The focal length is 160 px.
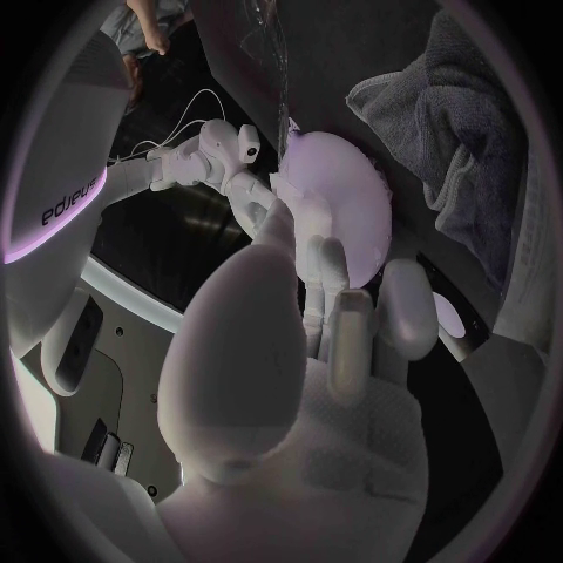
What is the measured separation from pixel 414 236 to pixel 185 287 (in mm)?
1558

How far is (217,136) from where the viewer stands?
0.792 feet

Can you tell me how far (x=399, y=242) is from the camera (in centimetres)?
22.6

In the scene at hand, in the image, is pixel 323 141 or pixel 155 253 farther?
pixel 155 253

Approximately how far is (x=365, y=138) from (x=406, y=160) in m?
0.100

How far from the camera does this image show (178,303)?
1349 millimetres

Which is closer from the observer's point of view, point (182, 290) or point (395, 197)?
point (395, 197)

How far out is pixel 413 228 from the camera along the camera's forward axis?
0.174 meters

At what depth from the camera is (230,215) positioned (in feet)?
3.651

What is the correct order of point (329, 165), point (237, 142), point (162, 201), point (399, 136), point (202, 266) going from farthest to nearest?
point (202, 266) → point (162, 201) → point (237, 142) → point (329, 165) → point (399, 136)

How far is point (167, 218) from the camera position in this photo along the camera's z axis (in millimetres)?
951

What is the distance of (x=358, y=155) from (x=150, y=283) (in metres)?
1.661

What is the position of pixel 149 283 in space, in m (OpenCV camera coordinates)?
(-1.246, 0.007, 1.152)

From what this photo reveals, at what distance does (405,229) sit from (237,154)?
0.311 metres

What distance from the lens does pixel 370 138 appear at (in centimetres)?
14.9

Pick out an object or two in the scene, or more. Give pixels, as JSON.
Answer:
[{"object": "balloon", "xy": [339, 195]}]

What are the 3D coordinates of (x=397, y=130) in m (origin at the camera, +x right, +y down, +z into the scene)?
(0.089, -0.097, 0.087)

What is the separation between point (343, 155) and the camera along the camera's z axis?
14.7 centimetres
